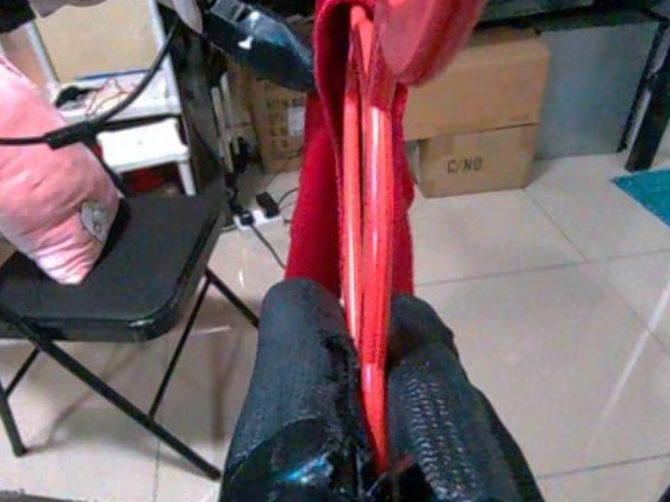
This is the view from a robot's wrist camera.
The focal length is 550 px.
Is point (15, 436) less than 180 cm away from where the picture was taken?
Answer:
Yes
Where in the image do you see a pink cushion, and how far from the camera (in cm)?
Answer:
(11, 165), 82.9 cm
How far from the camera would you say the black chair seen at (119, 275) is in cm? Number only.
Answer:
92.8
